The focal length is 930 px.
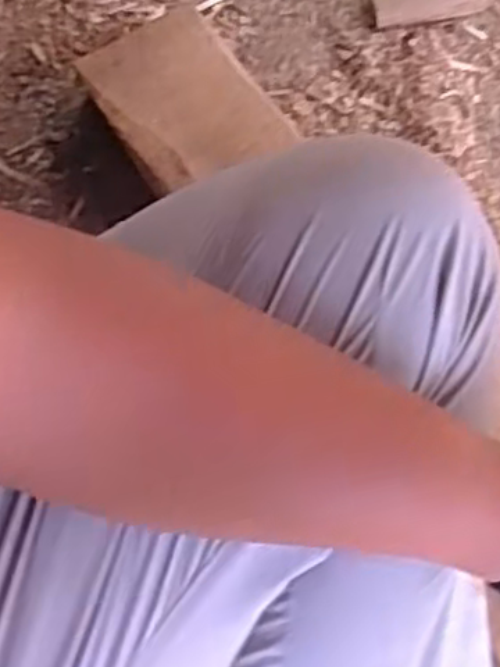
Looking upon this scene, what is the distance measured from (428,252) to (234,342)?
12.5cm

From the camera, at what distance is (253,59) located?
0.823 meters

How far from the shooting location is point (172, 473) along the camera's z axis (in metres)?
0.364

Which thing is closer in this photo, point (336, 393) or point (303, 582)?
point (336, 393)

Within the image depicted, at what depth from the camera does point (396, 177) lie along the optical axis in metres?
0.437

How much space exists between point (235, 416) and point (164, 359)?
0.120 ft

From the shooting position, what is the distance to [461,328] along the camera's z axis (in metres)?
0.445

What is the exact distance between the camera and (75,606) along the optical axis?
0.406 m

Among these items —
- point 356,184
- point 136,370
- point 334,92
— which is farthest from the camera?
point 334,92

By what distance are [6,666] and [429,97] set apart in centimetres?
56.4

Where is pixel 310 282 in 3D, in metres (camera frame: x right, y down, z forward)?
(0.028, -0.024, 0.427)

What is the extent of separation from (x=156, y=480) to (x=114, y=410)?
0.037 metres

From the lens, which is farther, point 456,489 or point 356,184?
point 356,184

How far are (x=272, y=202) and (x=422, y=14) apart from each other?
1.494 feet

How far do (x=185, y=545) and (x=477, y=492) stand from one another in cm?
12.4

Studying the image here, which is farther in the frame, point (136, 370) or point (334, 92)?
point (334, 92)

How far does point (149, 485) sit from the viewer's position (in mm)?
365

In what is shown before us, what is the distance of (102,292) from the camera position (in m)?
0.336

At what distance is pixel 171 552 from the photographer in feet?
1.357

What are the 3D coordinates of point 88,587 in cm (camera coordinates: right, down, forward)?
(-6.4, 10.1, 40.7)

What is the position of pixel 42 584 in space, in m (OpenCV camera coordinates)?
(-0.082, 0.098, 0.403)

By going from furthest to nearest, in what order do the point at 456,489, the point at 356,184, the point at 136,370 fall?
the point at 356,184
the point at 456,489
the point at 136,370

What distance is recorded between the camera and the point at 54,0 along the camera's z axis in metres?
0.863
